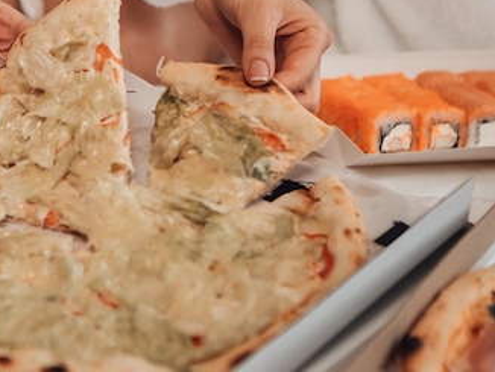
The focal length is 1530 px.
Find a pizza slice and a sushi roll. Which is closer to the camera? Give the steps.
Pizza slice: at (225, 137), depth ~ 80.5 cm
Sushi roll: at (474, 107), depth ~ 98.8 cm
Comparison: 80.5 < 98.8
Closer to the camera: pizza slice
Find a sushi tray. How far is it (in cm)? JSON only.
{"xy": [447, 105], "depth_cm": 99.7}
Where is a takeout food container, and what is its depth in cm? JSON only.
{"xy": [438, 63], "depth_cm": 108.2}
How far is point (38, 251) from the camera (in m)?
0.735
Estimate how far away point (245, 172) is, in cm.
78.8
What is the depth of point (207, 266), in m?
0.723
